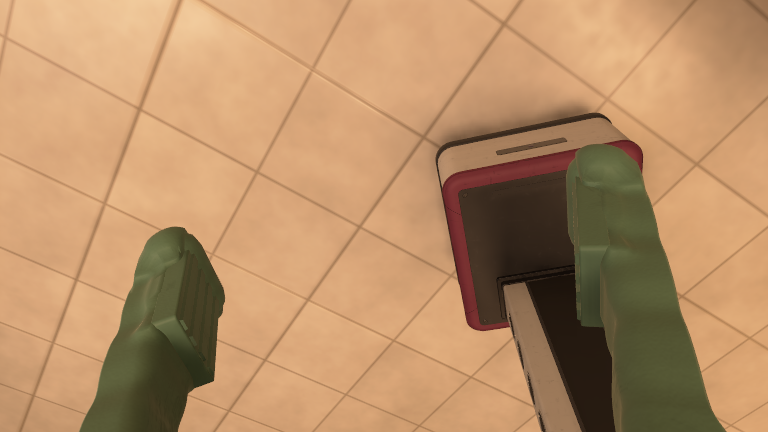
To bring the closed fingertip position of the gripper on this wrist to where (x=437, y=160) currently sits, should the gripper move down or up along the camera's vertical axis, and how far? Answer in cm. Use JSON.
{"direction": "up", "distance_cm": 12.9}

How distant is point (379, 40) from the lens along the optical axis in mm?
1023

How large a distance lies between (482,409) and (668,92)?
1.139 metres

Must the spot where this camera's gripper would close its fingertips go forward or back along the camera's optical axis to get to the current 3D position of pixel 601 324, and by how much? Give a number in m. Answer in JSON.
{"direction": "back", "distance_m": 0.035}

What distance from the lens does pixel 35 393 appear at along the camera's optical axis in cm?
163.0

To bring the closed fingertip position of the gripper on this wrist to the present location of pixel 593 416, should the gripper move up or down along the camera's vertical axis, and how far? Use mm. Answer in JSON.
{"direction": "down", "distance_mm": 304}

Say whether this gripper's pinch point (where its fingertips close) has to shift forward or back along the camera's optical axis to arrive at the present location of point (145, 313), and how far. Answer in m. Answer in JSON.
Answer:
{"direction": "back", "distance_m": 0.027}

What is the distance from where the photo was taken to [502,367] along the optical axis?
152.4cm

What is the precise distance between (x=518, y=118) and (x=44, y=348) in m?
1.599

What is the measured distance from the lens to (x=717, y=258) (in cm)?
129.5

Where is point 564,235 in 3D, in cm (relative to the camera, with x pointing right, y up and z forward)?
(37.4, -4.0, 98.1)

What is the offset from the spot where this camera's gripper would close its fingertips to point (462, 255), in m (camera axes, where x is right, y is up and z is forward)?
(0.168, -0.080, 0.878)

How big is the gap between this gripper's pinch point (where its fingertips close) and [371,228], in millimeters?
1131

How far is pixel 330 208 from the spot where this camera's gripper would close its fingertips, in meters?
1.111

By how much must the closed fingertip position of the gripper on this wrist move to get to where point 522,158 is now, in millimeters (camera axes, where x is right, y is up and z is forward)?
(271, 116, 791)

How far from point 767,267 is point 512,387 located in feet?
2.645

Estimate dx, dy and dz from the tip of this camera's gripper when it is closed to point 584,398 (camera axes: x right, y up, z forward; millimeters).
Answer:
(321, -287, 621)

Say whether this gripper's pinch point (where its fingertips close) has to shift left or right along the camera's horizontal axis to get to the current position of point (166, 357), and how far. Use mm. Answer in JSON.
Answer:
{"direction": "left", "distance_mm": 46}

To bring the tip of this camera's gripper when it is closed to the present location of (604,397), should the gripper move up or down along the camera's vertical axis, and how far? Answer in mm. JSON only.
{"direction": "down", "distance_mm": 283}

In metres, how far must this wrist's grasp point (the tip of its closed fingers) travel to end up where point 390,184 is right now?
1.066
